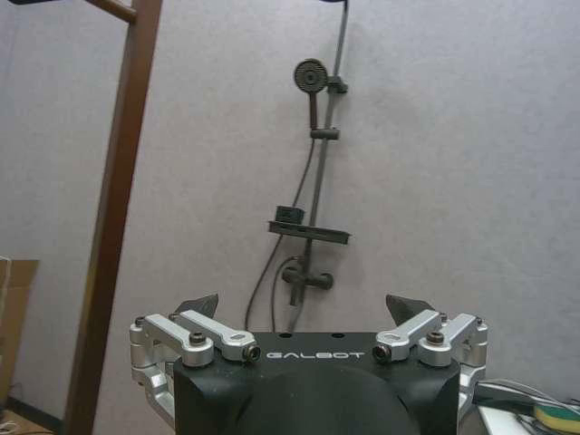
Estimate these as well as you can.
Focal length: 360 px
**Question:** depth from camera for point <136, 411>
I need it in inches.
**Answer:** Its depth is about 58.5 inches.

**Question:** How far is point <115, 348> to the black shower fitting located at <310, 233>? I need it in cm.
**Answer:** Roughly 98.0 centimetres in a straight line.

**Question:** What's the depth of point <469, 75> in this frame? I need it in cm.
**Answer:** 122.2 centimetres or so.

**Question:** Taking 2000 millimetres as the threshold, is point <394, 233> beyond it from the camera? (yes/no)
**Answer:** No.

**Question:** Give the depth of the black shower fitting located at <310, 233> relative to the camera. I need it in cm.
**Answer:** Looks like 122.9 centimetres.

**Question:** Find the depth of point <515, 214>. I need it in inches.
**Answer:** I'd say 45.2 inches.

